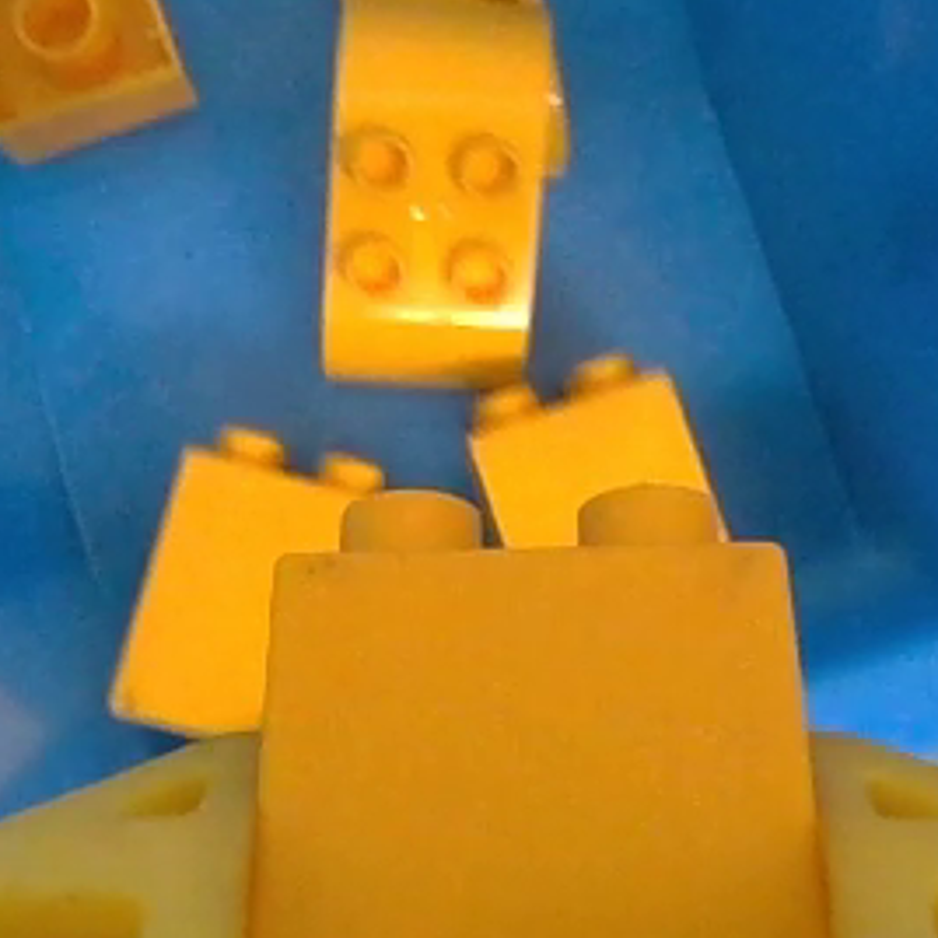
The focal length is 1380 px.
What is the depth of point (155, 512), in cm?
22.7
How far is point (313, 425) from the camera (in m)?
0.231
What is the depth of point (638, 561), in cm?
7.9
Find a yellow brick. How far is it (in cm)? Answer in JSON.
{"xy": [530, 796], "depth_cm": 7.3}
